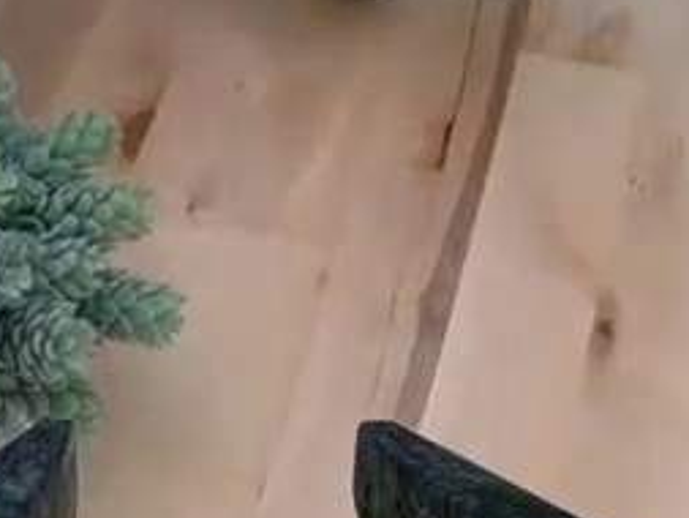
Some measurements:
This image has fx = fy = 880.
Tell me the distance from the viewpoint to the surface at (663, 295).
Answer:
about 335 mm
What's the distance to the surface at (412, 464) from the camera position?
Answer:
about 94 mm
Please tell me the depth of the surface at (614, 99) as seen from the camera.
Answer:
about 372 mm
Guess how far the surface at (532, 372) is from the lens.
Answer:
about 317 mm
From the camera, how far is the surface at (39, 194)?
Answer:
about 211 mm
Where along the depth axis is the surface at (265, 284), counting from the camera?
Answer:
about 325 mm
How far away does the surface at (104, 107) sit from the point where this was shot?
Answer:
about 356 mm
